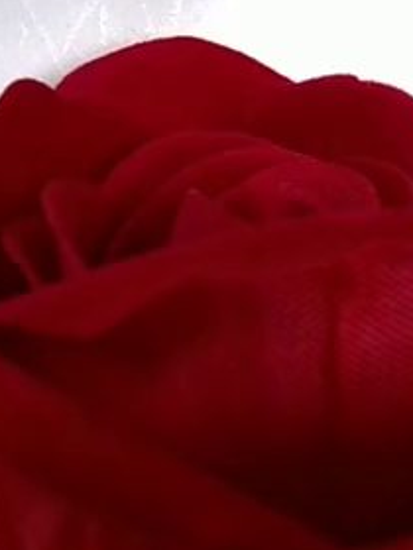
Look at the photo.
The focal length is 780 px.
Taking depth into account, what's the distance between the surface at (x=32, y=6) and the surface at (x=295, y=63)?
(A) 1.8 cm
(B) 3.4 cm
B
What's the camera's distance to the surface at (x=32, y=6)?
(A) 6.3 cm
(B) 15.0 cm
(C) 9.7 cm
C
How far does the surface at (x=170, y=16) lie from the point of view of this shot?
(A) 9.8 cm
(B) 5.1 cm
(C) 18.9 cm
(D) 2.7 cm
A
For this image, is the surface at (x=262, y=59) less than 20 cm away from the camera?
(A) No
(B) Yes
B
